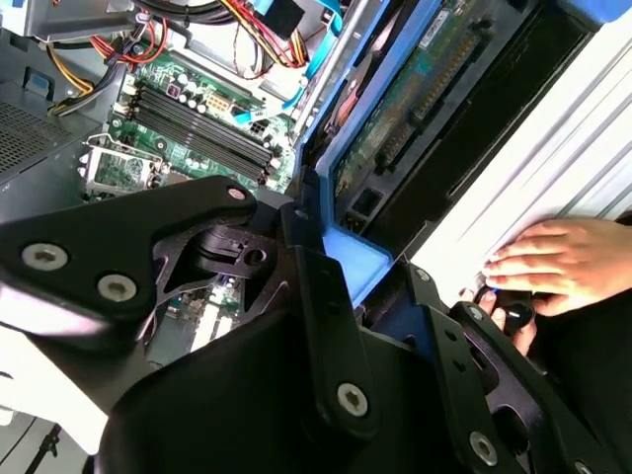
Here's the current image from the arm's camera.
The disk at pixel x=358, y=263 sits 0.129 m from the camera.
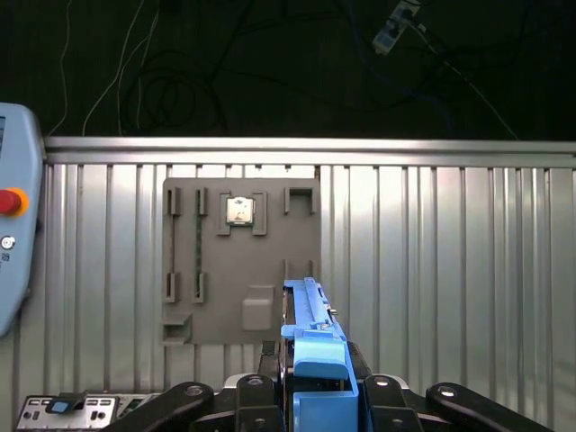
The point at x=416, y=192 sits 0.487 m from the camera.
